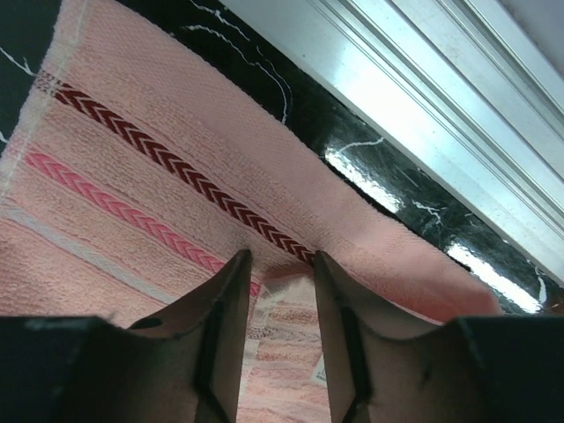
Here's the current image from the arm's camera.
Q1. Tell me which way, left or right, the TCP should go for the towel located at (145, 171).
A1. Left, judging by the image.

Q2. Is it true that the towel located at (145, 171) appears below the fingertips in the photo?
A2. No.

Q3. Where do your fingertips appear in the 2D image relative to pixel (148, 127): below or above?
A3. In the 2D image, the fingertips are below pixel (148, 127).

